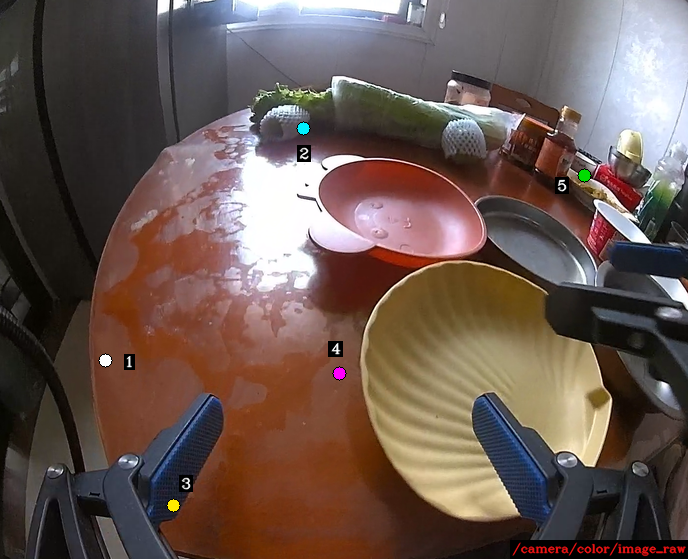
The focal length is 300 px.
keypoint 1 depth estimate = 5.2 inches.
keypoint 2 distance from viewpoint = 16.5 inches.
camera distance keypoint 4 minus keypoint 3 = 3.4 inches.
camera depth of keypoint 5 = 19.3 inches.
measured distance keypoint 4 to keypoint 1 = 5.4 inches.
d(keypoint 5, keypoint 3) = 31.0 inches.
